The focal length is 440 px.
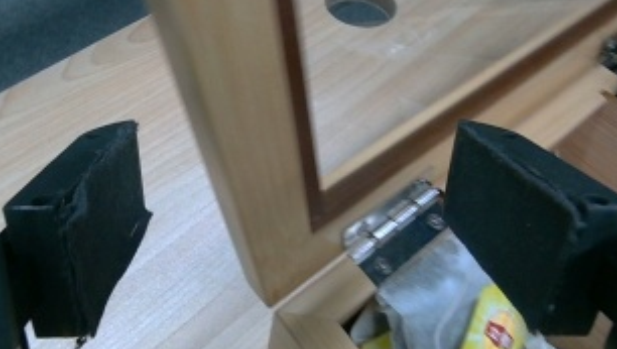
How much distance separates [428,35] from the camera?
297 millimetres

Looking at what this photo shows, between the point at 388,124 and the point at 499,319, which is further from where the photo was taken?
the point at 388,124

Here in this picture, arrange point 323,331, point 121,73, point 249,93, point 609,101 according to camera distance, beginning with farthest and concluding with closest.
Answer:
point 121,73, point 609,101, point 323,331, point 249,93

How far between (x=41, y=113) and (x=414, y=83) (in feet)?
0.721

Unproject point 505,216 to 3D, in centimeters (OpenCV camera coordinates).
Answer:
(3.8, 0.8, 8.9)

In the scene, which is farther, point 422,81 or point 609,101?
point 422,81

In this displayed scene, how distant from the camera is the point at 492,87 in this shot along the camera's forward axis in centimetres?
15.2

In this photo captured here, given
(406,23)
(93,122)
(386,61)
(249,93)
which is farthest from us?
(406,23)

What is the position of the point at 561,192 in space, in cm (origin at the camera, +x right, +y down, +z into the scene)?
(4.2, 0.3, 7.7)

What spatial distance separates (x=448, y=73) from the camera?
280 mm

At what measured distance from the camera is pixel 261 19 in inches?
3.01

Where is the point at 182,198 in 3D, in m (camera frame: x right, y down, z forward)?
(-0.064, 0.012, 0.215)

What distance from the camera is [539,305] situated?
0.270 feet

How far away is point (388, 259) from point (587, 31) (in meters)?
0.120

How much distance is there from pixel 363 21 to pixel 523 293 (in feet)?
0.833

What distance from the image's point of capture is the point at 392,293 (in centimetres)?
13.0

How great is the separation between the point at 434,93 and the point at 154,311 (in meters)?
0.197

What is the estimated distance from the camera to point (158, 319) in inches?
7.27

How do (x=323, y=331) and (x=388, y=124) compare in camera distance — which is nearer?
(x=323, y=331)

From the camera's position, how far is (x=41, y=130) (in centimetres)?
22.7

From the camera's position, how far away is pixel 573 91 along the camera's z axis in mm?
176

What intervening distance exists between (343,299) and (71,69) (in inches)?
8.76

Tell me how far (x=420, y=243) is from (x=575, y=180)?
6.4cm
